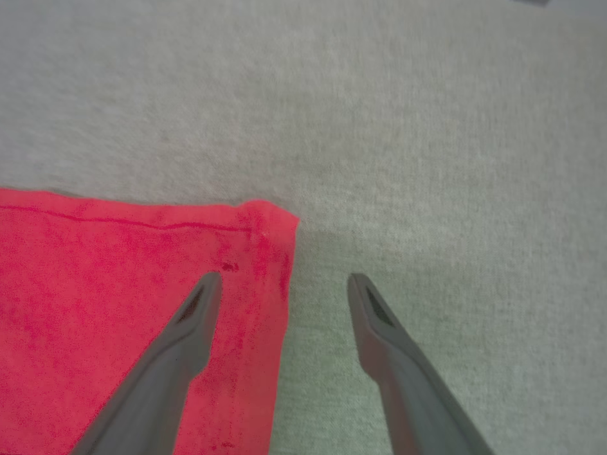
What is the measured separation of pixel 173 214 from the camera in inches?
5.59

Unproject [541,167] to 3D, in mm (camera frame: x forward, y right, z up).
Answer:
(188, 135, 34)

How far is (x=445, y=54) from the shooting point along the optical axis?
7.89 inches

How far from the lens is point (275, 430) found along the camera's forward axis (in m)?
0.139

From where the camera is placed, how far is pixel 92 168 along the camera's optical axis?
151 millimetres

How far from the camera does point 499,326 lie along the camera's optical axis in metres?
0.161

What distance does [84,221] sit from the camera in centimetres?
13.9

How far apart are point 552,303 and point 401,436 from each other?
0.470 feet

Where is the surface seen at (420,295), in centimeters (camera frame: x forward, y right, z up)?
(15.8, 5.6, -3.3)

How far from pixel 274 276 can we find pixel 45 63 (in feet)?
0.576

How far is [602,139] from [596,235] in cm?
6.5

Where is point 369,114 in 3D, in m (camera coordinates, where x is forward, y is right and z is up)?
(0.180, 0.036, 0.063)

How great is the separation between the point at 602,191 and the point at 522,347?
10.8 centimetres

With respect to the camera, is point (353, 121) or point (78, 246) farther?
point (353, 121)

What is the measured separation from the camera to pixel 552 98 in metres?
0.204

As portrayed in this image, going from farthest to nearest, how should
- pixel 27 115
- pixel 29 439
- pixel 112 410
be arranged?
pixel 27 115 > pixel 29 439 > pixel 112 410

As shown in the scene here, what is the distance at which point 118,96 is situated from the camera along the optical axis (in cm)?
16.3

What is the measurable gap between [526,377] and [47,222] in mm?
238

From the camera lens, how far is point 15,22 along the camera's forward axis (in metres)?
0.169

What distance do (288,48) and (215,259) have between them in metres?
0.132

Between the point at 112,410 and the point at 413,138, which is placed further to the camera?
the point at 413,138

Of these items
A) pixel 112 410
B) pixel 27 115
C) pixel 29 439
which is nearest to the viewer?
pixel 112 410

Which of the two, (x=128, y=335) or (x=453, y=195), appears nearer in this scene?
(x=128, y=335)
